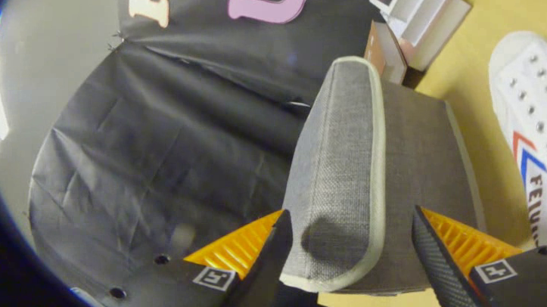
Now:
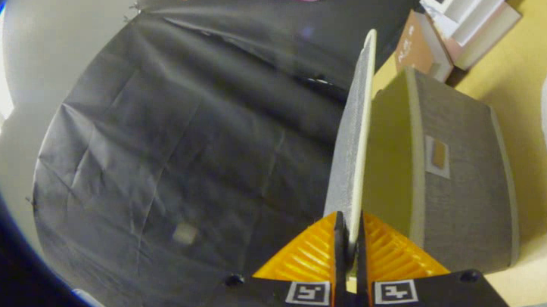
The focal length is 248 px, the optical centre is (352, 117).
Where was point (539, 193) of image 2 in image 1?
[506, 187]
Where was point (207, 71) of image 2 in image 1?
[187, 97]
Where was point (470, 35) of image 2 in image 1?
[421, 33]
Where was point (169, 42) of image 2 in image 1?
[151, 70]
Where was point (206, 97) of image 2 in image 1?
[186, 122]
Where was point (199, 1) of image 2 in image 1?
[177, 29]
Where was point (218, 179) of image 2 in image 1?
[199, 201]
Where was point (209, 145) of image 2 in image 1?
[189, 168]
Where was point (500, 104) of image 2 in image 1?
[457, 99]
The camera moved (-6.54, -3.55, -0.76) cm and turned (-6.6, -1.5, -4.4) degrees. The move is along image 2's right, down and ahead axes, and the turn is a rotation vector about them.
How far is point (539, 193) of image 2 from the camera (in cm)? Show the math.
Match in image 1: (506, 187)
Lens distortion: too large to triangulate
Depth: about 22.1 cm
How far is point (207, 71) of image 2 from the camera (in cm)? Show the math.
Match in image 1: (187, 97)
Lens distortion: too large to triangulate
Depth: about 91.1 cm
